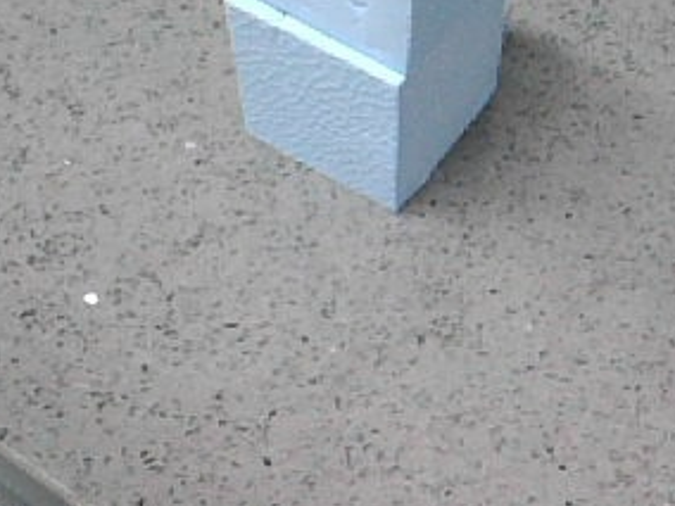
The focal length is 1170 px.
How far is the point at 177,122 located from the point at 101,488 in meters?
0.129

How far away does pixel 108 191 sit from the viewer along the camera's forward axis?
1.231 feet

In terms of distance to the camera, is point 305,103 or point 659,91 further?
point 659,91

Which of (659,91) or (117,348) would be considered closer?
(117,348)

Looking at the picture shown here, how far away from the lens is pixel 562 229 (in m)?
0.363

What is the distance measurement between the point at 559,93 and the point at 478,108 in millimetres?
30

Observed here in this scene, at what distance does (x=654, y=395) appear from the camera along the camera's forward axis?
0.329m

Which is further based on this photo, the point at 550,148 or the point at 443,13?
the point at 550,148

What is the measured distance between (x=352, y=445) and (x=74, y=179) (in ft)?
0.420

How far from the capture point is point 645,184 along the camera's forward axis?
372 millimetres

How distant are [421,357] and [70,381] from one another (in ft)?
0.329

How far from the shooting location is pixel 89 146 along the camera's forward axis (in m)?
0.386

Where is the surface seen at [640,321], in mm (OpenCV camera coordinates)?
(90, 20, 343)

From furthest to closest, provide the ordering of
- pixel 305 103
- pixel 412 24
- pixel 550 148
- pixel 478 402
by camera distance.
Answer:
pixel 550 148 > pixel 305 103 > pixel 478 402 > pixel 412 24

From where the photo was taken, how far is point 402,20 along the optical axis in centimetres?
30.6

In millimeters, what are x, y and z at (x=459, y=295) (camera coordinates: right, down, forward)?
(37, 13, 350)

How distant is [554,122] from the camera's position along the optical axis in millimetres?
387

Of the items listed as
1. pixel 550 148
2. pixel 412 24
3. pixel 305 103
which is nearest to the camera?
pixel 412 24

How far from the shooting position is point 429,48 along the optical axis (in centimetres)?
32.6

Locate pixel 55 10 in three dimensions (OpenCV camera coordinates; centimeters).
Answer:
(-9.7, -8.4, 42.0)

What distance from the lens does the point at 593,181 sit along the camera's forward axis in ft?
1.224

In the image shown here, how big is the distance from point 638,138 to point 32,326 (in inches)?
7.88

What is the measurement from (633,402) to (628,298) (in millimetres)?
35
